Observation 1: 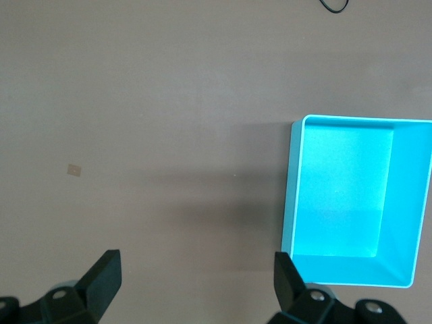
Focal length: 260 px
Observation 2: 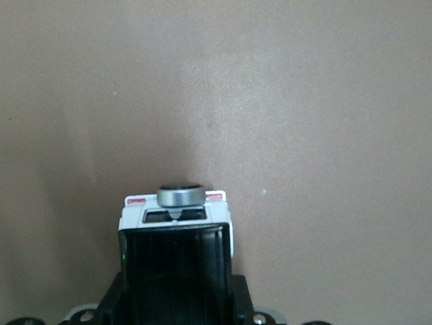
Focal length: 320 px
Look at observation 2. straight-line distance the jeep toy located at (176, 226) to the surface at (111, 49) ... 10 cm
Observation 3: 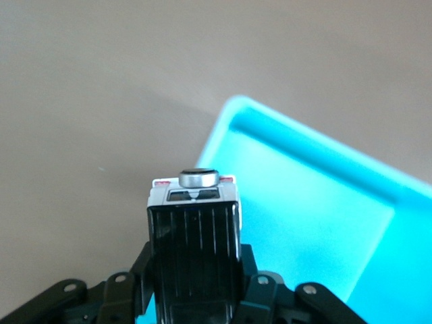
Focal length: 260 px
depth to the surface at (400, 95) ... 31 cm
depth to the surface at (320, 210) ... 32 cm
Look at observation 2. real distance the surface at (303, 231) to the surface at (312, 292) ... 4 cm
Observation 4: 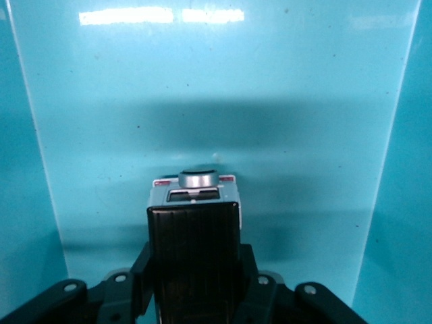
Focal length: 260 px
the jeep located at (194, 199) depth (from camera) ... 13 cm
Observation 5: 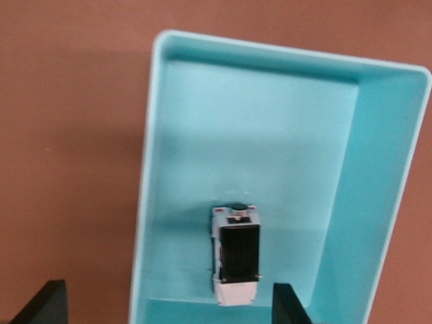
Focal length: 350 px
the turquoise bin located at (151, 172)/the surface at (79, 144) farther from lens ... the surface at (79, 144)
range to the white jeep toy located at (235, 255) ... 38 cm
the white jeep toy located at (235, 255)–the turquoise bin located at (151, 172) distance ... 13 cm
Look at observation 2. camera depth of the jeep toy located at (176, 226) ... 12 cm
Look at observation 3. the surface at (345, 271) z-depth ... 32 cm
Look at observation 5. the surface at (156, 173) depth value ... 39 cm
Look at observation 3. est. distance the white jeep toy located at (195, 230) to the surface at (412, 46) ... 35 cm
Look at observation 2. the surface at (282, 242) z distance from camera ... 18 cm
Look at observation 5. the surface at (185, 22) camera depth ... 37 cm
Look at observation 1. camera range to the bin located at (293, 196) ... 51 cm
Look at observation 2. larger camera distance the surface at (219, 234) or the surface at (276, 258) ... the surface at (276, 258)
